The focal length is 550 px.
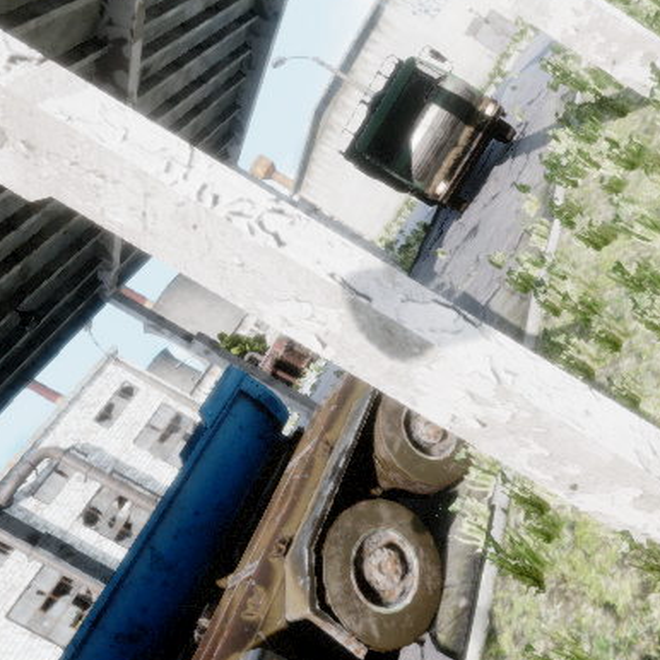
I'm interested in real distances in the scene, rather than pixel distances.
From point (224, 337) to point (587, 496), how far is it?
62327 millimetres

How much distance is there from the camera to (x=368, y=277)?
2.72 meters

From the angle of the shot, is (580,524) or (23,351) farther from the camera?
(23,351)

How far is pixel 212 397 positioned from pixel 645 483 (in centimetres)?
895

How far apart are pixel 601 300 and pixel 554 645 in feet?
10.3

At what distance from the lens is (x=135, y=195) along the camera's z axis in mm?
2728

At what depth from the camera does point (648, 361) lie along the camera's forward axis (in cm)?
428

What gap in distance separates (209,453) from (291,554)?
514 cm

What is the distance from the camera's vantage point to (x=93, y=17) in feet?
30.2

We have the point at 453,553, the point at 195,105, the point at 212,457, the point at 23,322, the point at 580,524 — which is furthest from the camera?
the point at 195,105

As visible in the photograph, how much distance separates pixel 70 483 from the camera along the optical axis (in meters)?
30.9

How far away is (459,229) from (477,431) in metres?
12.6

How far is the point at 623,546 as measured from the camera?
12.0 ft

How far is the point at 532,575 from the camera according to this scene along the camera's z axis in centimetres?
433

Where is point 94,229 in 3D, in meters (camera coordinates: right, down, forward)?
(-5.89, -2.63, 14.08)

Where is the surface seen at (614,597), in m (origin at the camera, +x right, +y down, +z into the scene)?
(1.79, 1.64, 3.53)

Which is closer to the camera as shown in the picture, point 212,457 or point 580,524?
point 580,524

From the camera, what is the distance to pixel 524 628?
13.8 ft

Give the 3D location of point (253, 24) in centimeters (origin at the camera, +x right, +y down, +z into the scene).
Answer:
(-228, -924, 1563)

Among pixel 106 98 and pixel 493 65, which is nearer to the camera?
pixel 106 98

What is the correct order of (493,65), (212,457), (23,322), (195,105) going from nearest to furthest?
1. (212,457)
2. (23,322)
3. (195,105)
4. (493,65)

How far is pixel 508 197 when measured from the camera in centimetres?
1149

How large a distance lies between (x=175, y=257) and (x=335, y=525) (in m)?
3.54
